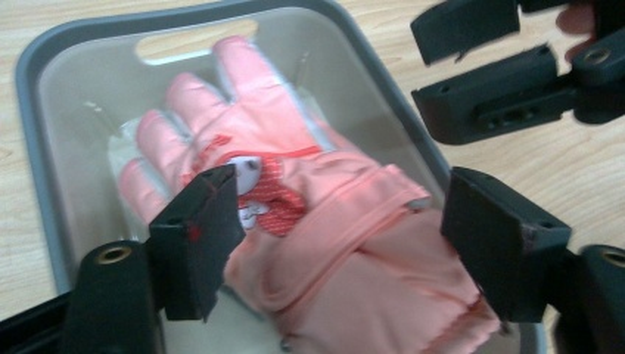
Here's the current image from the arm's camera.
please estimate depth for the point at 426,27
That's 142 mm.

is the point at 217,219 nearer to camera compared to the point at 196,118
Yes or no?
yes

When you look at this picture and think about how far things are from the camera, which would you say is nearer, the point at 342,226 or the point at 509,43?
Looks like the point at 342,226.

